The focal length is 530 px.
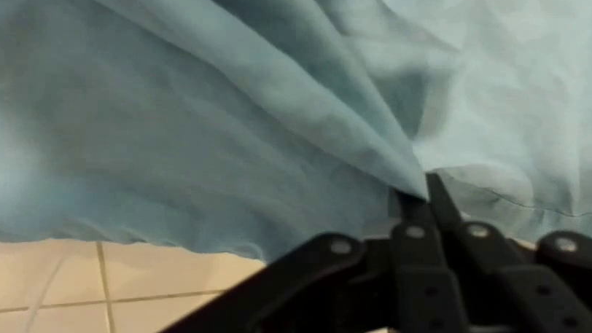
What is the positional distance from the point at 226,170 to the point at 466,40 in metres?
0.122

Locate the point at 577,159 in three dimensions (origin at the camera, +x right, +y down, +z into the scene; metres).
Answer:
(0.151, -0.004, 0.280)

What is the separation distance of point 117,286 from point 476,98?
22.1cm

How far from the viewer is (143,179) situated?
0.246 metres

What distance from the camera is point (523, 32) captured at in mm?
238

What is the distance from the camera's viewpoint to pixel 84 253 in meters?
0.296

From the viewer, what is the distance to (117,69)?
0.214 metres

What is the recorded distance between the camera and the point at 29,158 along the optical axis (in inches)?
9.51

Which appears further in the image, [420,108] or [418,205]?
[420,108]

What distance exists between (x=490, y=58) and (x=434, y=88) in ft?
0.094

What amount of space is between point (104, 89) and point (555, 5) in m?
0.200

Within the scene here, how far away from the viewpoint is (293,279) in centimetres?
10.9

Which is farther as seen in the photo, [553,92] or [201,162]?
[553,92]

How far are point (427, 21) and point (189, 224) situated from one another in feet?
0.469

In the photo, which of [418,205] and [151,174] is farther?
[151,174]

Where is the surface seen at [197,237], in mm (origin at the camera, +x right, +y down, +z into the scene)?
(-47, 34, 259)

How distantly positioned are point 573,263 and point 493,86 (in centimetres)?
15.4

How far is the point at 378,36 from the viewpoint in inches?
9.05

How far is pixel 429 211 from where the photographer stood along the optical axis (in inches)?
5.50

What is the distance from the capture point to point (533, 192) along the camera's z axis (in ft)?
0.946

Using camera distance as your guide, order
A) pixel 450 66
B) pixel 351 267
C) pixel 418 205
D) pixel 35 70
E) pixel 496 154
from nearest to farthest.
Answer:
pixel 351 267 → pixel 418 205 → pixel 35 70 → pixel 450 66 → pixel 496 154

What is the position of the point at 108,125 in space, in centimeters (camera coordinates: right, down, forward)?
(-7.9, -1.8, 23.1)

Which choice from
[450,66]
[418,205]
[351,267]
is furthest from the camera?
[450,66]
